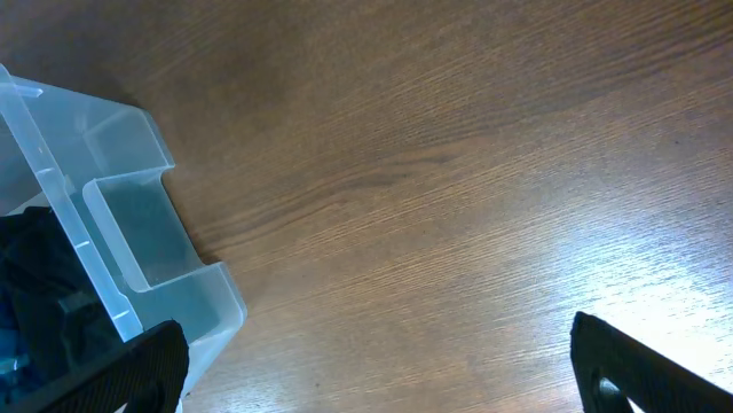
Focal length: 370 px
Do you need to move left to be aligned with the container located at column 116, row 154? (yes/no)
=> yes
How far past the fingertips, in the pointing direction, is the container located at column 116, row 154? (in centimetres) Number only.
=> 27.9
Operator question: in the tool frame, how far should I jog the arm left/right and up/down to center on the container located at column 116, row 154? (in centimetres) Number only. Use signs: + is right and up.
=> [-24.6, -3.5]
